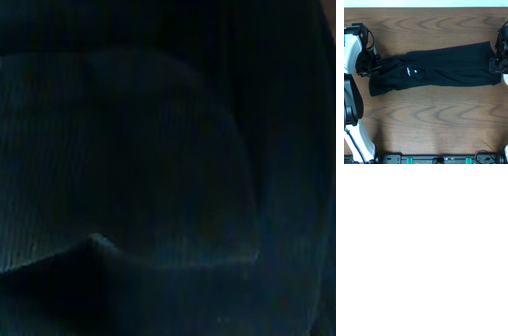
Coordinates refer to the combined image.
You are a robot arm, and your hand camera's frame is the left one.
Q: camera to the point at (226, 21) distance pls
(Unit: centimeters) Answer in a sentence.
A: The camera is separated from the point at (226, 21) by 12.2 centimeters.
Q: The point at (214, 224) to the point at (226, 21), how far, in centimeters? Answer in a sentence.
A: The Euclidean distance from the point at (214, 224) to the point at (226, 21) measures 3.7 centimeters.
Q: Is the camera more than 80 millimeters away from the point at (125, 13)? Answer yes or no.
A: Yes.
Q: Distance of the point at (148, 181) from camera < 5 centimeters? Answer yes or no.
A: No.
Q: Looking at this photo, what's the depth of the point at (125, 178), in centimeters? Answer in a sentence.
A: The camera sees the point at (125, 178) at a depth of 11.6 centimeters.
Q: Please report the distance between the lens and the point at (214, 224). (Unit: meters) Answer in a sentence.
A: The depth of the point at (214, 224) is 0.118 meters.
